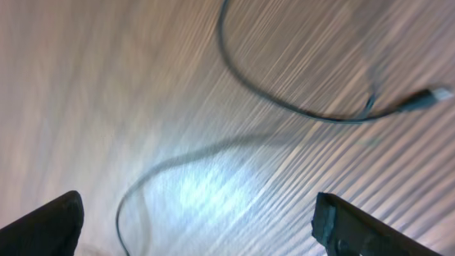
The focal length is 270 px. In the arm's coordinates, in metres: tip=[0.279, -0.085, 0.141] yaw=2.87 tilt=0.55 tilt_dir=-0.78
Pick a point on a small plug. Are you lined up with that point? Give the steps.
Small plug: pixel (426, 97)
Spot straight below the gripper: (288, 121)
Error right in the image ~ 0.091 m
Error up in the image ~ 0.027 m
Image right, in the arm's axes = (cos(yaw), sin(yaw)) = (cos(2.87), sin(2.87)) = (-0.963, 0.268)
Image up, in the arm's axes = (-sin(yaw), cos(yaw)) = (-0.268, -0.963)
Move = error right * image right + error up * image up = 0.091 * (-0.963, 0.268) + 0.027 * (-0.268, -0.963) = (-0.095, -0.002) m
New position = tip + move = (0.279, -0.085) + (-0.095, -0.002) = (0.184, -0.087) m
Length of the move = sqrt((-0.095)**2 + (-0.002)**2) = 0.095 m
Lined up (within 0.02 m)? 0.095 >= 0.02, so no
